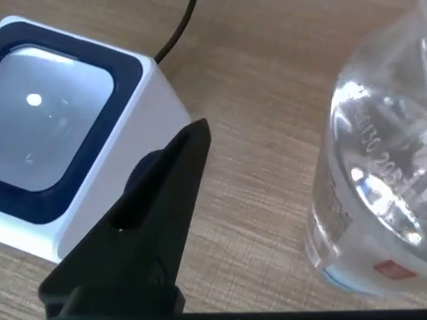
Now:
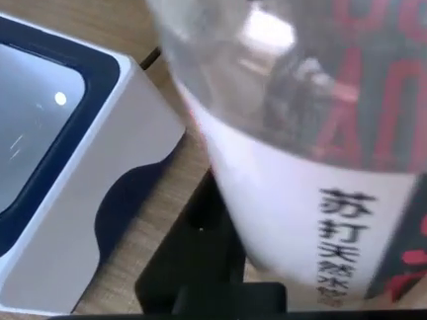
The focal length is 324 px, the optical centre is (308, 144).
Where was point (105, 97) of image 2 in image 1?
[130, 92]
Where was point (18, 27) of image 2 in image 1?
[51, 34]
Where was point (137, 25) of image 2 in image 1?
[142, 29]
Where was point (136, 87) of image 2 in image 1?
[155, 83]
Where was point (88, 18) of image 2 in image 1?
[95, 24]
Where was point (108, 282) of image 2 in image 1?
hidden
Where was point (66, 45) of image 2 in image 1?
[94, 49]
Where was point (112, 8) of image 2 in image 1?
[117, 14]
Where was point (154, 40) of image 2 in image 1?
[158, 44]
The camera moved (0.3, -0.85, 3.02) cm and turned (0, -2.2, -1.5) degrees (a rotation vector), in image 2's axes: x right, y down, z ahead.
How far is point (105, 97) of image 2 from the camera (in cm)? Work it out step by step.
Same point in image 1: (130, 92)
Lens distortion: small
Without the rotation = (130, 92) rotated by (0, 2.2, 1.5) degrees = (147, 89)
Disparity in x = 147 - 105 = 42 px
Pixels from centre = 147 - 308 = -161 px
Depth = (focal length * move right - pixels from centre * move ahead) / disparity = (324 * 0.3 - (-161) * 3.02) / 42 = (97.2 - (-486.22)) / 42 = 583.42 / 42 = 13.9 cm
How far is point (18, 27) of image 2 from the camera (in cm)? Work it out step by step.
Same point in image 1: (51, 34)
Lens distortion: small
Without the rotation = (51, 34) rotated by (0, 2.2, 1.5) degrees = (74, 31)
Disparity in x = 74 - 18 = 56 px
Pixels from centre = 74 - 308 = -234 px
Depth = (focal length * move right - pixels from centre * move ahead) / disparity = (324 * 0.3 - (-234) * 3.02) / 56 = (97.2 - (-706.68)) / 56 = 803.88 / 56 = 14.4 cm
